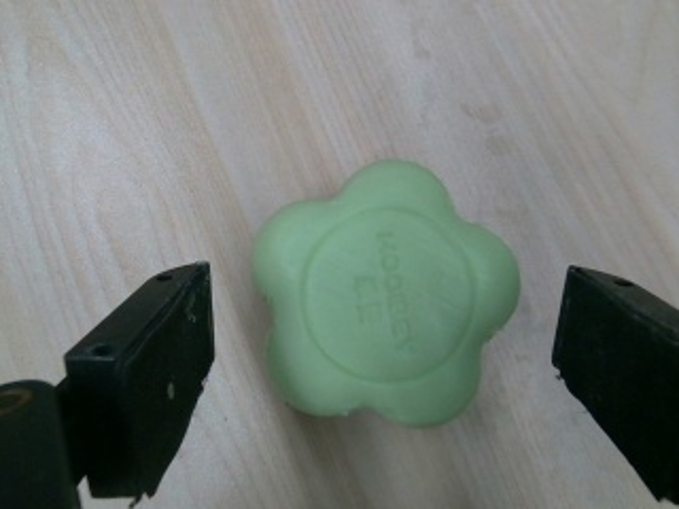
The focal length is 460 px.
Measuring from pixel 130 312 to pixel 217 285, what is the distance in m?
0.06

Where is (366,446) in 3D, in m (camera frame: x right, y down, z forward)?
(0.008, 0.056, 0.134)

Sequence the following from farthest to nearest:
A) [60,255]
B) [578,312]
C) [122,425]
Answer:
[60,255] > [578,312] > [122,425]

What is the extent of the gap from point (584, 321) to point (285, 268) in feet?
0.20

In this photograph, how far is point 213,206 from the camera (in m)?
0.14

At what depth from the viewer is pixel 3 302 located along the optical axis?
0.13 metres

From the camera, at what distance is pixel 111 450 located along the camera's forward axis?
64 millimetres

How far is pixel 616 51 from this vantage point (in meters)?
0.15

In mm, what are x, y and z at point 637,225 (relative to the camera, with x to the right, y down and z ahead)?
(93, -9, 143)

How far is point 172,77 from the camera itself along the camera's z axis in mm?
138

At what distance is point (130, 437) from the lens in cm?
6.4

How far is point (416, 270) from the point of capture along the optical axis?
10.3cm

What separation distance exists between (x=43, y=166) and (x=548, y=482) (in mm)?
176

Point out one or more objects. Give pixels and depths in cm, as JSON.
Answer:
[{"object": "green soap", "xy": [385, 291], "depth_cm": 10.2}]

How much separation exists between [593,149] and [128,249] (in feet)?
0.48

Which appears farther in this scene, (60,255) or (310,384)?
(60,255)

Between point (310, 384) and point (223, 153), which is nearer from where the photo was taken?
point (310, 384)

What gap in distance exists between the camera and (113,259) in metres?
0.13
